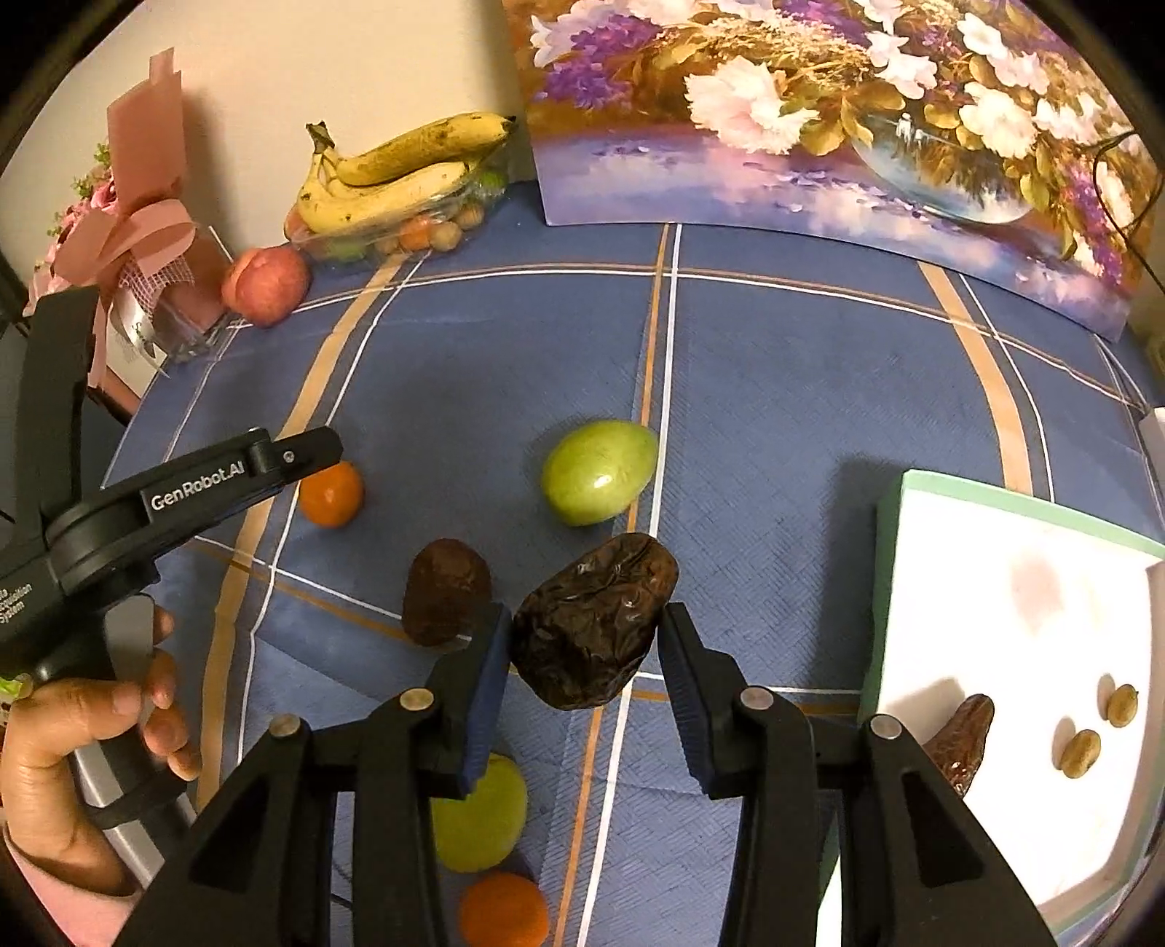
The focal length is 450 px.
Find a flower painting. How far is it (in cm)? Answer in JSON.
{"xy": [791, 149], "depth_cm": 20.3}
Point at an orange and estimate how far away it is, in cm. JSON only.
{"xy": [329, 494], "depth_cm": 19.4}
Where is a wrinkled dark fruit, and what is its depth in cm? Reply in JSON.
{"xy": [584, 629], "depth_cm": 10.5}
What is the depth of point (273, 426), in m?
0.256
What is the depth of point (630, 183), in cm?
25.5
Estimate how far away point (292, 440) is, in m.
0.156
